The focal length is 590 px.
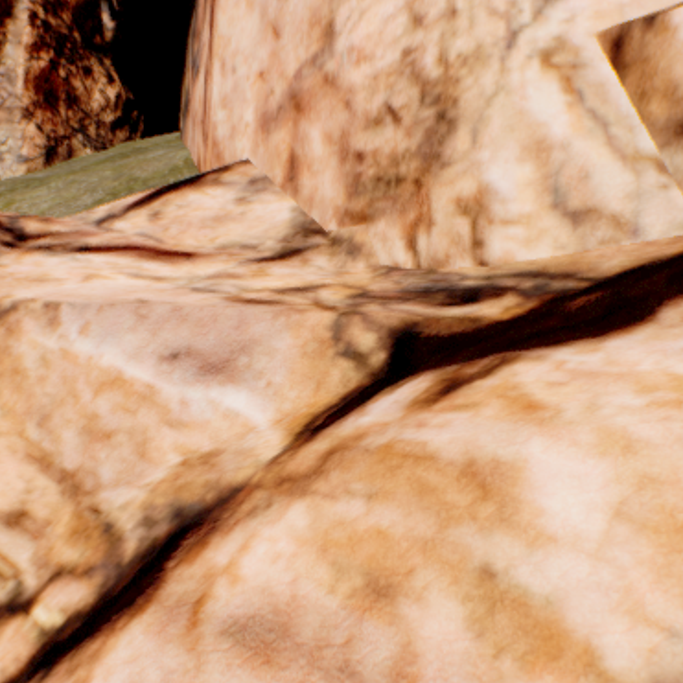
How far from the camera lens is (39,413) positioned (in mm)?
4997

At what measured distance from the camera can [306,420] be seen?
3.95m

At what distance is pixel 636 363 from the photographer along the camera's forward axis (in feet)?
9.94

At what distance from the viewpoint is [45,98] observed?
14.3m

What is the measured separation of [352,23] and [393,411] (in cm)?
501

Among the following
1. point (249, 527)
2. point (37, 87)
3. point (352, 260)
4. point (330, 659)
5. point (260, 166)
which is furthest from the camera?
point (37, 87)

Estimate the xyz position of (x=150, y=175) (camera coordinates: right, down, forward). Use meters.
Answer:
(-3.80, -3.19, 11.95)

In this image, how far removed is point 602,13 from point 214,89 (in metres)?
6.55

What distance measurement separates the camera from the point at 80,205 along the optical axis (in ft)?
36.5

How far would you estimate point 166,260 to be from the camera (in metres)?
6.85

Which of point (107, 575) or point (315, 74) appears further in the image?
point (315, 74)

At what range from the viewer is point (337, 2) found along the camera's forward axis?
705 centimetres

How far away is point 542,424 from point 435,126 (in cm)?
369

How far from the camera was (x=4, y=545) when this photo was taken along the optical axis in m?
4.12

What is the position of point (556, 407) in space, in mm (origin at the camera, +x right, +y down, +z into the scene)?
(1010, 326, 2809)

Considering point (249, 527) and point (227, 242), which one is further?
point (227, 242)

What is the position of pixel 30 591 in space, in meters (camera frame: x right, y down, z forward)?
(-2.05, 1.65, 3.61)

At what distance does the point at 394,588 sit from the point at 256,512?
3.26 ft

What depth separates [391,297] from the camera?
4987mm

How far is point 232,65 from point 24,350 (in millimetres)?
6024

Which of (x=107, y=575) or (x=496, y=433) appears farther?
(x=107, y=575)

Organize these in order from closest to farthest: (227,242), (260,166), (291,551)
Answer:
(291,551)
(227,242)
(260,166)

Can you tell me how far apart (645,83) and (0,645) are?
237 inches
